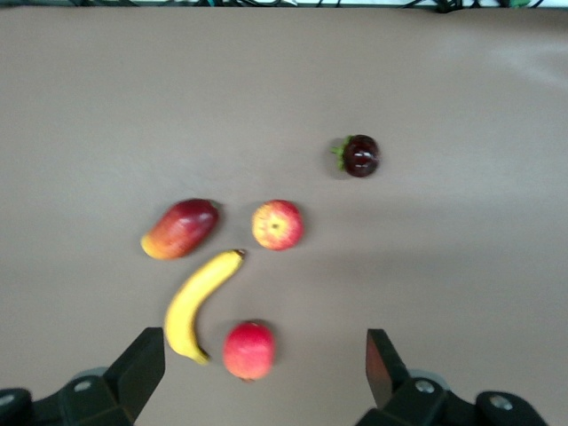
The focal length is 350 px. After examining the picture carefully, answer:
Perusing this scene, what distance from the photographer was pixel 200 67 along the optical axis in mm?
523

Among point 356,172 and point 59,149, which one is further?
point 59,149

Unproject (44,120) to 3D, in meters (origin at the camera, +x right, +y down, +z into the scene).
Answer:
(-0.373, -0.149, 0.525)

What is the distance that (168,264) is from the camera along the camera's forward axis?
54.2 cm

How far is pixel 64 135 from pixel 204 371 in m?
0.432

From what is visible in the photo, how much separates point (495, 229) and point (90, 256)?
64.3cm

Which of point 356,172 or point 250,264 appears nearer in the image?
point 356,172

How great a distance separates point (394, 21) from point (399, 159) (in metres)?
0.210

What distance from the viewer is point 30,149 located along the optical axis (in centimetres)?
52.7

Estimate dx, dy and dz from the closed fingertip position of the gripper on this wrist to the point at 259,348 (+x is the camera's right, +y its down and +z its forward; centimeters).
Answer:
(-2.8, 12.4, 32.0)

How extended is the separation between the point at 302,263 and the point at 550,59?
0.499m

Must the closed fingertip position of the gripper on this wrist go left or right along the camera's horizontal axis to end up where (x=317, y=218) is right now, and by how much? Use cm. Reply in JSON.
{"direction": "right", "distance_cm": 5.8}

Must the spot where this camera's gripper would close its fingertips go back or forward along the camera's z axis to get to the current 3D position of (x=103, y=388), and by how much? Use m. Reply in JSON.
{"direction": "back", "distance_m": 0.061}

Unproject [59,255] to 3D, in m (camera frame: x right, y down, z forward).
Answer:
(-0.358, 0.060, 0.538)

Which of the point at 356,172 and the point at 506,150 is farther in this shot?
the point at 506,150

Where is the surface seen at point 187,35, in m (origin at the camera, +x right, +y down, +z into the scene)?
(-0.151, -0.277, 0.520)

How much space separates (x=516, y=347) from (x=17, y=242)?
2.679 feet

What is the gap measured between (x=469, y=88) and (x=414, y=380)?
1.796ft

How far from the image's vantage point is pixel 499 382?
56.0 centimetres

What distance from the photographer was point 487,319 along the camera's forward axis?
0.553m

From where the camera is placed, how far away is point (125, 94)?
52.4 cm

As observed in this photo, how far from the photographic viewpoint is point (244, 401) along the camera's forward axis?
1.828ft

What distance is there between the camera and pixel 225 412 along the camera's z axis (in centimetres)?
55.8

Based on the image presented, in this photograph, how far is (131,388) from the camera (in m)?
0.120

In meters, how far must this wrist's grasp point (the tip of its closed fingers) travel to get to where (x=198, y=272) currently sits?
0.371
